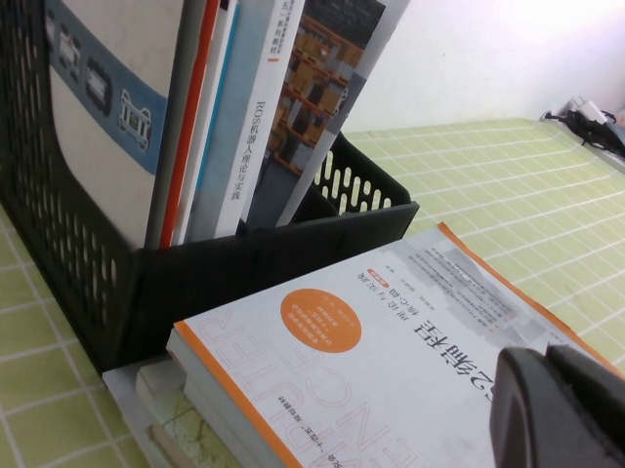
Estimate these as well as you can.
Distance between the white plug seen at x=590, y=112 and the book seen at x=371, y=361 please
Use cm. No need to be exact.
98

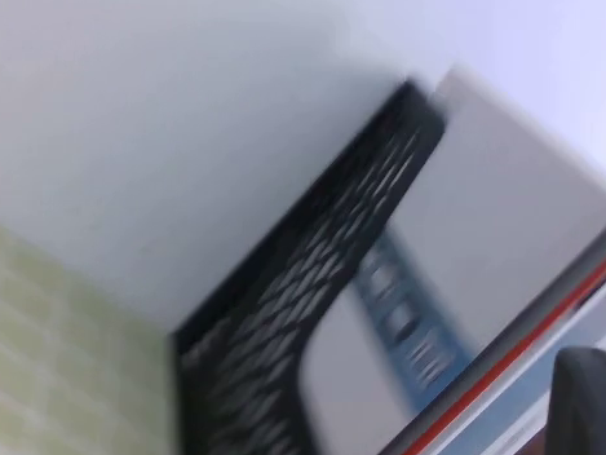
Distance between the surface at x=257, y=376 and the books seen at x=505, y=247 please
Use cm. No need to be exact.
20

